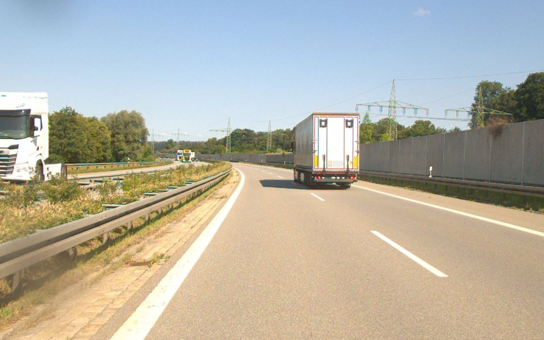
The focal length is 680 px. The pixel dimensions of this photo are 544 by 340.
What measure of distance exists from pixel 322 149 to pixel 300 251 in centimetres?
2406

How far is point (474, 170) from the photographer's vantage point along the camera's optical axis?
3516cm

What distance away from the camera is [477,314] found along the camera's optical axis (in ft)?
22.9

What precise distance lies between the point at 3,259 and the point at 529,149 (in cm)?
2583

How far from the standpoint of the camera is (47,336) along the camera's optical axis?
20.1 feet

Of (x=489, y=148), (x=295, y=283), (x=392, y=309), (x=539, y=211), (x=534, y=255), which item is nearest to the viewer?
(x=392, y=309)

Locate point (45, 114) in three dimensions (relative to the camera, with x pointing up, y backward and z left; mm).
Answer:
(2301, -29427, 9770)

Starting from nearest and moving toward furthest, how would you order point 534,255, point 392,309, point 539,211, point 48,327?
point 48,327 < point 392,309 < point 534,255 < point 539,211

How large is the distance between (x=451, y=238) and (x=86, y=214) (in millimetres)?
8186

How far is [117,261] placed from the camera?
10169mm

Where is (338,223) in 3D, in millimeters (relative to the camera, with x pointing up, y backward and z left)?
(-1286, -17126, -1680)

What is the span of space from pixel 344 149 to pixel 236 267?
26127mm

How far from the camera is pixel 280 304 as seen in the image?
24.3 feet

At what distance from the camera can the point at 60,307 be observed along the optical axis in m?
7.41

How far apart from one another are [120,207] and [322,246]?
12.1 ft

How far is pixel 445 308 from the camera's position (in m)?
7.28

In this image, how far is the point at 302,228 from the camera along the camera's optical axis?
1572 cm

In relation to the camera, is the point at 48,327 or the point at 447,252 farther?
the point at 447,252

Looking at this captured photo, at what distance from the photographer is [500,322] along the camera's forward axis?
669cm

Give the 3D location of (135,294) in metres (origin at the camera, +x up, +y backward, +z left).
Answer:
(-1.38, -7.95, 1.58)

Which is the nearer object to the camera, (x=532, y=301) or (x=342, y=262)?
(x=532, y=301)

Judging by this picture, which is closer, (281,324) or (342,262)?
(281,324)

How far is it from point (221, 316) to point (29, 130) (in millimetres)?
26124
